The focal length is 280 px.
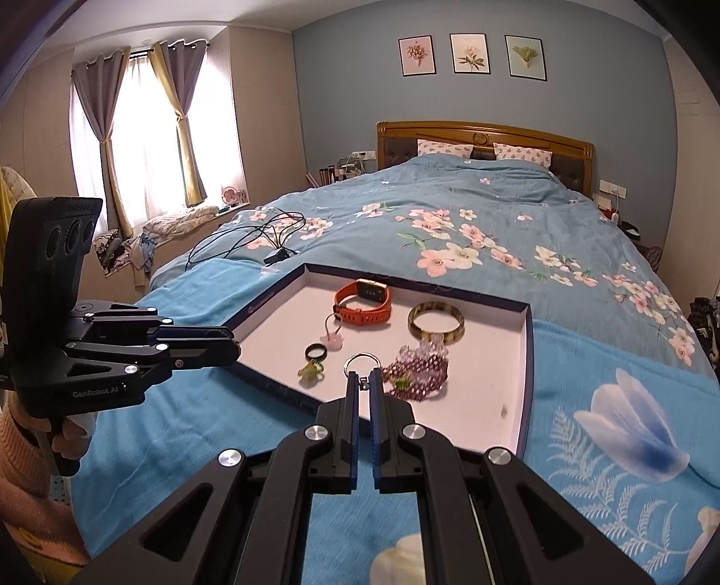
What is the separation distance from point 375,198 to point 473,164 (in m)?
1.068

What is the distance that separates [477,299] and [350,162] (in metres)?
2.577

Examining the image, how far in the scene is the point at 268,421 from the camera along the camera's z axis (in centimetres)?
21.1

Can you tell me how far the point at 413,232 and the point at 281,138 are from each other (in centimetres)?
247.6

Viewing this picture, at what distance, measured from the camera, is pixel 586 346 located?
231 mm

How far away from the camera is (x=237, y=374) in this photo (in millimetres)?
249

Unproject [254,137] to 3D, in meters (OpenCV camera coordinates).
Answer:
(-0.996, -1.617, 2.061)

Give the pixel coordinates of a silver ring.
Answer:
(362, 362)

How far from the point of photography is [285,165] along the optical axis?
2.490 m

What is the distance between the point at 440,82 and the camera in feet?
5.203

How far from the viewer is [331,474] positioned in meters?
0.067

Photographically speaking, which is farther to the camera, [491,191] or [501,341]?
[491,191]

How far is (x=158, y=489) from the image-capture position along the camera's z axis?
0.477ft

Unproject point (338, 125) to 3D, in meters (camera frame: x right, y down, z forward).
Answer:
(-0.230, -1.833, 2.266)

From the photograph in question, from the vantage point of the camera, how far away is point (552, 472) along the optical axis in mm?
142

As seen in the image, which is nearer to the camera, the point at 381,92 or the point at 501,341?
the point at 501,341

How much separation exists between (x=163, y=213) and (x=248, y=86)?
1.407m

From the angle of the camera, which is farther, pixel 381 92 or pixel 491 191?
pixel 381 92
